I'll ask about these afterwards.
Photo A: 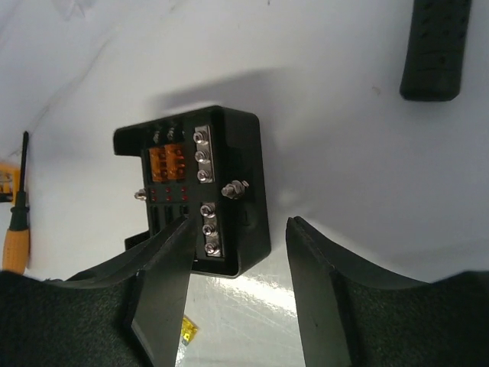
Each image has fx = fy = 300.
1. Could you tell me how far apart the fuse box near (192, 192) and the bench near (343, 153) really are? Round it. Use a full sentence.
As the crow flies, the fuse box near (192, 192) to the bench near (343, 153) is 8 centimeters.
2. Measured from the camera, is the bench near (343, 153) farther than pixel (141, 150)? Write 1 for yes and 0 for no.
0
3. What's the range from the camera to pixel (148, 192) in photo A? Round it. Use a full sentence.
Seen from the camera, pixel (148, 192) in photo A lies at a depth of 18 centimeters.
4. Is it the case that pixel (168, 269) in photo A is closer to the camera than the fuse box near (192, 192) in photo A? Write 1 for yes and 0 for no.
1
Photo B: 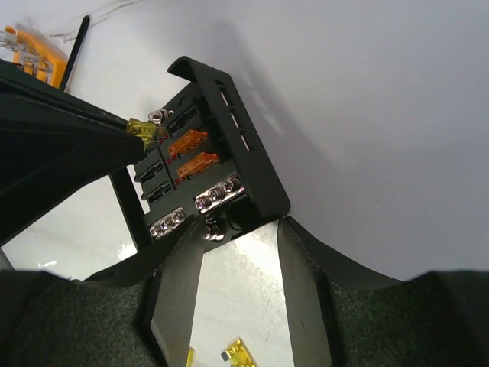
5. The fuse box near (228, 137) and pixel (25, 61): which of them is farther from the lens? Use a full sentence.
In terms of distance to the camera, between the fuse box near (228, 137) and pixel (25, 61) the larger belongs to pixel (25, 61).
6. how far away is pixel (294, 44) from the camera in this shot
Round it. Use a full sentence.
The estimated depth of pixel (294, 44) from the camera is 14 centimeters.
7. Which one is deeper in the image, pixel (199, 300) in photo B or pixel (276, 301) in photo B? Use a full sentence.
Of pixel (276, 301) in photo B and pixel (199, 300) in photo B, the more remote from the camera is pixel (199, 300) in photo B.
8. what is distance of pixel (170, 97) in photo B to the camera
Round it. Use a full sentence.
In camera coordinates, pixel (170, 97) in photo B has a depth of 19 centimeters.
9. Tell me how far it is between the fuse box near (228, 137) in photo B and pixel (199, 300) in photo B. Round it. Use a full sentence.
Going straight from the fuse box near (228, 137) in photo B to pixel (199, 300) in photo B covers 11 centimeters.
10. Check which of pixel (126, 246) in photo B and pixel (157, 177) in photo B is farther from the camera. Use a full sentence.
Looking at pixel (126, 246) in photo B and pixel (157, 177) in photo B, the one further back is pixel (126, 246) in photo B.
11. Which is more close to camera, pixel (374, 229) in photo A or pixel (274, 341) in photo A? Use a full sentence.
For pixel (374, 229) in photo A versus pixel (274, 341) in photo A, closer to the camera is pixel (374, 229) in photo A.
